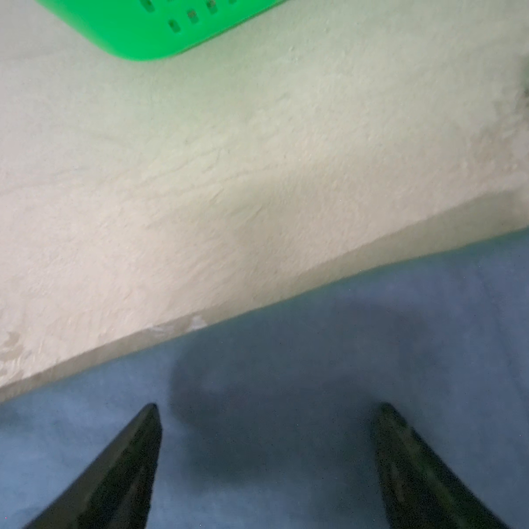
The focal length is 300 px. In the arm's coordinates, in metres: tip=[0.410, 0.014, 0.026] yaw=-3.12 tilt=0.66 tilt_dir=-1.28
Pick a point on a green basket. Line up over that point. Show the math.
Green basket: at (141, 30)
Spot straight below the gripper: (267, 425)
Error right in the picture: about -0.038 m
Error up in the picture: about 0.124 m
Picture right, in the arm's axes = (cos(yaw), sin(yaw)) = (cos(-3.12), sin(-3.12)) = (-1.000, -0.022)
Picture up, in the arm's axes = (-sin(yaw), cos(yaw)) = (0.022, -1.000)
Move = error right * picture right + error up * picture up = -0.038 * (-1.000, -0.022) + 0.124 * (0.022, -1.000) = (0.041, -0.123) m
Goal = tip + move = (0.410, 0.014) + (0.041, -0.123) = (0.451, -0.109) m
Distance to move = sqrt(0.041^2 + (-0.123)^2) = 0.130 m
Lined up before moving (within 0.02 m)? 0.130 >= 0.02, so no
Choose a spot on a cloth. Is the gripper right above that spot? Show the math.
Cloth: at (464, 335)
Spot straight below the gripper: (267, 425)
Error right in the picture: about 0.063 m
Error up in the picture: about 0.028 m
Picture right, in the arm's axes = (cos(yaw), sin(yaw)) = (cos(-3.12), sin(-3.12)) = (-1.000, -0.022)
Picture up, in the arm's axes = (-sin(yaw), cos(yaw)) = (0.022, -1.000)
Move = error right * picture right + error up * picture up = 0.063 * (-1.000, -0.022) + 0.028 * (0.022, -1.000) = (-0.062, -0.029) m
Goal = tip + move = (0.410, 0.014) + (-0.062, -0.029) = (0.348, -0.015) m
Distance to move = sqrt((-0.062)^2 + (-0.029)^2) = 0.068 m
Lined up (within 0.02 m)? 0.068 >= 0.02, so no
